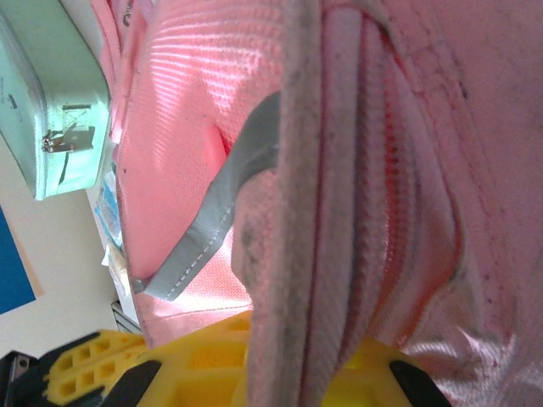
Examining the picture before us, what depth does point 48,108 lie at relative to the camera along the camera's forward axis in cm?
39.3

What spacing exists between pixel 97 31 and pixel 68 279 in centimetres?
49.9

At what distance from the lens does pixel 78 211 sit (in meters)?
0.680

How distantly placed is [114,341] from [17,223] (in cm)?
52.0

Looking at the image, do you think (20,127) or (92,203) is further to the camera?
(92,203)

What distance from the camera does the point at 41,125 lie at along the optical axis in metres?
0.406

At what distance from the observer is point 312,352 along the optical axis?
6.0cm

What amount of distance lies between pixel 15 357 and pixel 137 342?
97 millimetres

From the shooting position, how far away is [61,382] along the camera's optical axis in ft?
0.693

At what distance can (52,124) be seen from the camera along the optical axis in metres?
0.412

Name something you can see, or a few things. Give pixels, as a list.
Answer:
- backpack [170,127]

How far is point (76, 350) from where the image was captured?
23.0 cm

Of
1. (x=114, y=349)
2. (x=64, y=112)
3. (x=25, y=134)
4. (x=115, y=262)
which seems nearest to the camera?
(x=114, y=349)

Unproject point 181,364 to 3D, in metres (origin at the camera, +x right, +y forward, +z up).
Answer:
(-0.016, 0.062, -0.031)

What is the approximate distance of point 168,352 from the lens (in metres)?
0.066

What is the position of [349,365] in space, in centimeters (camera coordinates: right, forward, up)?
(1.6, 6.4, -3.2)

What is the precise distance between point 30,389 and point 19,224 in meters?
0.513

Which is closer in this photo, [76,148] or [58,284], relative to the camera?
[76,148]
